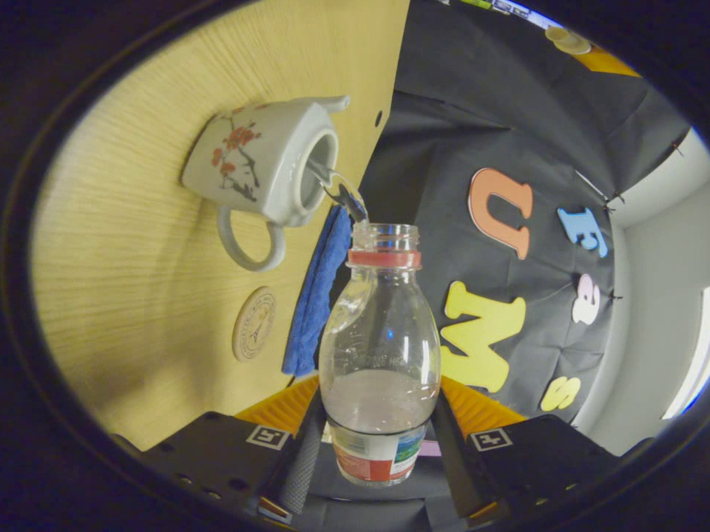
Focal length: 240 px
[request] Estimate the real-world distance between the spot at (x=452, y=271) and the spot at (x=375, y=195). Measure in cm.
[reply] 34.2 centimetres
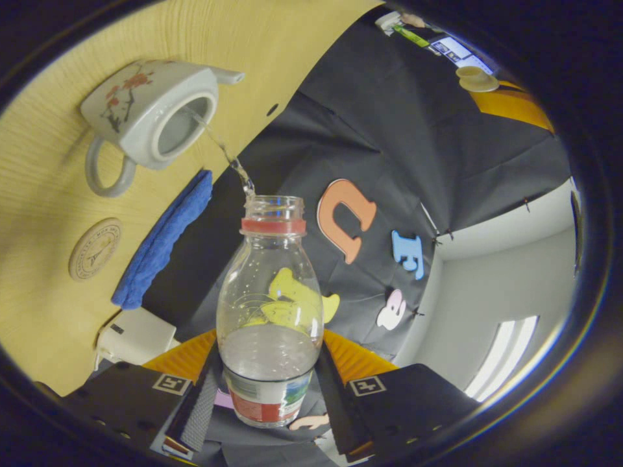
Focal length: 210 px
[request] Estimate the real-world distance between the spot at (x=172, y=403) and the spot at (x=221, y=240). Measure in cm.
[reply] 62.8 centimetres
